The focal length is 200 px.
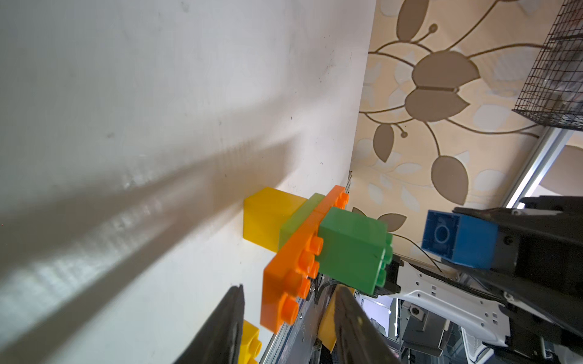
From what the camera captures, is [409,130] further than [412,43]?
Yes

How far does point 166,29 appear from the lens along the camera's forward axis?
0.073 m

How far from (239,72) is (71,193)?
0.086 m

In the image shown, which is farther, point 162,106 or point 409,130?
point 409,130

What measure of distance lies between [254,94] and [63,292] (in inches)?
4.56

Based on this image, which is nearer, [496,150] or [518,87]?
[518,87]

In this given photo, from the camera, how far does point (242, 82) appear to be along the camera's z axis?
0.115 meters

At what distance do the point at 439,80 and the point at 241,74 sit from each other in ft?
1.879

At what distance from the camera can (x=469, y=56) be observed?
458mm

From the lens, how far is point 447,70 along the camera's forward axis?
0.484m

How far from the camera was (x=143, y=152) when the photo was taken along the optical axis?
7.7 cm

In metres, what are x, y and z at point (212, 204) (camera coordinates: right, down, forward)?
(-0.046, 0.012, 0.118)

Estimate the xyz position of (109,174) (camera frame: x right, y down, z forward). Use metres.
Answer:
(-0.062, -0.002, 0.069)

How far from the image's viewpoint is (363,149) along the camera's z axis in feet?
2.112

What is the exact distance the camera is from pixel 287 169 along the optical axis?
0.664ft

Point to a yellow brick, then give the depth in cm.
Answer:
[267, 217], 14.2 cm

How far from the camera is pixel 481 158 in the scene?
0.524 metres

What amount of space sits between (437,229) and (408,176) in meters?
0.499
